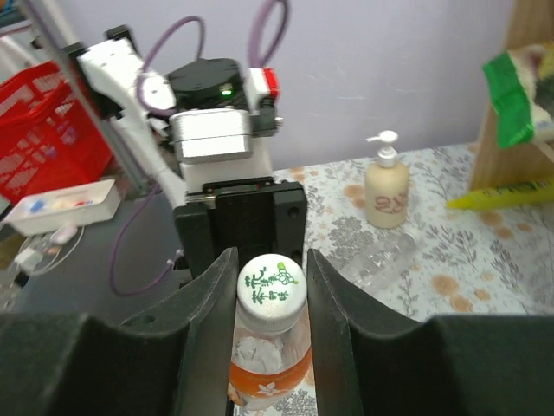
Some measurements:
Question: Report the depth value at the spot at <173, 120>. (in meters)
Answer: 0.182 meters

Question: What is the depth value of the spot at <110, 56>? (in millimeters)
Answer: 423 millimeters

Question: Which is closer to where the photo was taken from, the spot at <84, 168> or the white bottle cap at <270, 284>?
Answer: the white bottle cap at <270, 284>

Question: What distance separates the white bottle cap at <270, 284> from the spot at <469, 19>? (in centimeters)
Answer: 75.4 centimeters

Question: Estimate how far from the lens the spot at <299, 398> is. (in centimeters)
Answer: 46.9 centimeters

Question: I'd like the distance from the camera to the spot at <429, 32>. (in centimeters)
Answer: 67.0 centimeters

